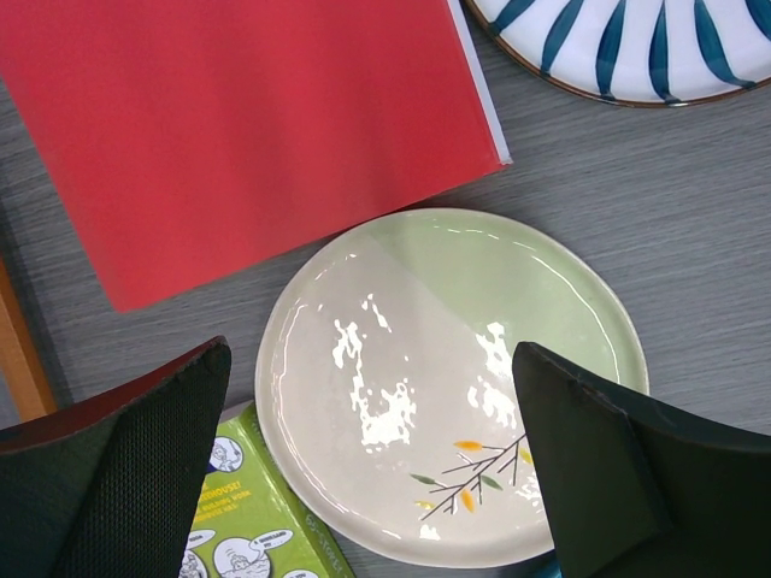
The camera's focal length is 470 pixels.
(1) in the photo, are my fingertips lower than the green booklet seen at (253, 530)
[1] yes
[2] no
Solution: 2
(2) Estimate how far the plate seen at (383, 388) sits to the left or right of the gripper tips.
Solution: Right by 0.2 cm.
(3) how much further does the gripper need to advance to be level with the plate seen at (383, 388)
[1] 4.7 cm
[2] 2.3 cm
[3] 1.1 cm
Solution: 1
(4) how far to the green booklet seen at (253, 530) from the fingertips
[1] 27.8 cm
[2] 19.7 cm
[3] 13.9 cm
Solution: 2
